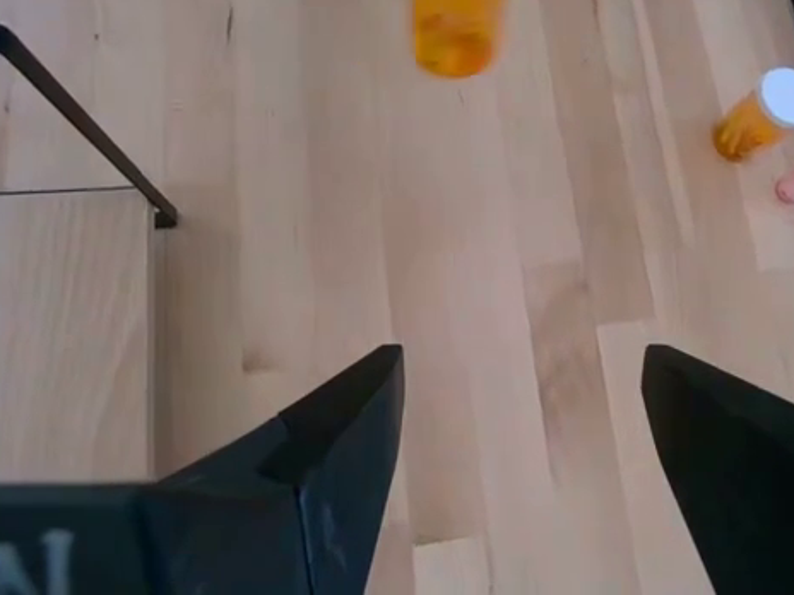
Operator: Is the orange bottle seen at [468, 45] on the left or right of the gripper as seen in the photo?
Robot: Left, that's it.
Operator: Determine, in the wrist camera frame, whether the TCP must shift up or down to point straight at the orange bottle seen at [468, 45].
Robot: It's up.
Operator: In the image, to point at the white cap seen at [788, 93], up or down for the end effector?
Robot: Should be up.
Operator: By how much, and which way, is the white cap seen at [788, 93] off to the side of the gripper?
Robot: Best guess: 21 centimeters to the right.
Operator: In the direction the gripper is pointing, how far off is the orange bottle seen at [468, 45]?
Robot: I'd say 15 centimeters.
